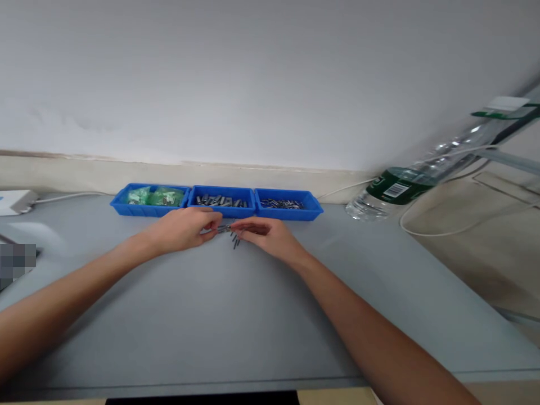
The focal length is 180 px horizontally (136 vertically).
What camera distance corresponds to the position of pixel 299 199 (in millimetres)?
498

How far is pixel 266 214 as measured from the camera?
1.410 feet

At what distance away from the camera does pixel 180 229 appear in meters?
0.221

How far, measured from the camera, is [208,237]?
0.284 meters

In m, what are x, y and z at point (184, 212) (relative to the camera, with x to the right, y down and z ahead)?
(-0.129, 0.021, 0.249)

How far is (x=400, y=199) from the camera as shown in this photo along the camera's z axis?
0.439 metres

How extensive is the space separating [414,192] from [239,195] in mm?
352

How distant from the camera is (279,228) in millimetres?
304

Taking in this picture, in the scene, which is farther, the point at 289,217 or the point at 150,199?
the point at 289,217

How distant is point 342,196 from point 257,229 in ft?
0.949

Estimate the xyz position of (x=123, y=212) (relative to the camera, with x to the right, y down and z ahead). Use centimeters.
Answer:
(-30.8, 2.8, 31.7)

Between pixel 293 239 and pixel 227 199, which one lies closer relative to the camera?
pixel 293 239

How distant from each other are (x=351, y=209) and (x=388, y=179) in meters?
0.142

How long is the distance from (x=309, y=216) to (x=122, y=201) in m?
0.420

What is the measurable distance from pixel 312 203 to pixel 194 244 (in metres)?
0.315

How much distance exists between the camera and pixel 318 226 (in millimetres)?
487

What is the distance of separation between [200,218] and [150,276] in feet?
0.508

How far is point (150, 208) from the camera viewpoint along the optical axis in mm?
328

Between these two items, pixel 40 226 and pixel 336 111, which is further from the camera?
pixel 336 111

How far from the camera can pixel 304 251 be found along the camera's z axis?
0.292 metres

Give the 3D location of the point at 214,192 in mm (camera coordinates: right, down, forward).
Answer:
(-135, -33, 420)
